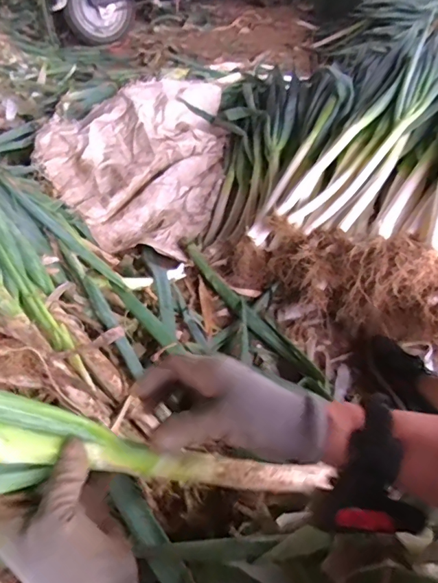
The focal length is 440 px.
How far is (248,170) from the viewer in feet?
4.25

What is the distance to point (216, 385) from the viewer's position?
34.9 cm

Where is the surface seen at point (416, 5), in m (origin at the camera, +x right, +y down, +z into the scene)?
(0.762, -1.107, 1.701)

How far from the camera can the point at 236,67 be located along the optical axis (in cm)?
168.4

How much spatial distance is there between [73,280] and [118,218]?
416 millimetres

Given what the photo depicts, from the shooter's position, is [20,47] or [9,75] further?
[20,47]

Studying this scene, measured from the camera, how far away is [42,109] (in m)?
1.52

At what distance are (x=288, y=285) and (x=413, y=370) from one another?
0.34 metres

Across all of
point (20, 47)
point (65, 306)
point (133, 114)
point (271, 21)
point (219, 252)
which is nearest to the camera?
point (65, 306)

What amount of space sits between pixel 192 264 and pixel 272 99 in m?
0.70

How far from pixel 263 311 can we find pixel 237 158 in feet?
1.84

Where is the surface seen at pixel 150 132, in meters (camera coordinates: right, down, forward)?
(-0.213, -0.497, 1.371)

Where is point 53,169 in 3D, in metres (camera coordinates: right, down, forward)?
(-0.476, -0.351, 1.270)

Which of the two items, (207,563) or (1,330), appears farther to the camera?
(1,330)

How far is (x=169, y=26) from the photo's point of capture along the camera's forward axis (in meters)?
2.29

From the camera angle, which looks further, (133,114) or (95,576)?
(133,114)

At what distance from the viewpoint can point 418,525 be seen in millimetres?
327

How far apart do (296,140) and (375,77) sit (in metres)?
0.27

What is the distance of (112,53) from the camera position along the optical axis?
2.10 meters

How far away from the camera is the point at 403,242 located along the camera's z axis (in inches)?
33.09

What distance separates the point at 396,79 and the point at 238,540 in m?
1.18

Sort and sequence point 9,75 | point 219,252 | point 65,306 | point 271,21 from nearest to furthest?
point 65,306 < point 219,252 < point 9,75 < point 271,21

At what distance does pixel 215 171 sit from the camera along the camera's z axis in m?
1.40
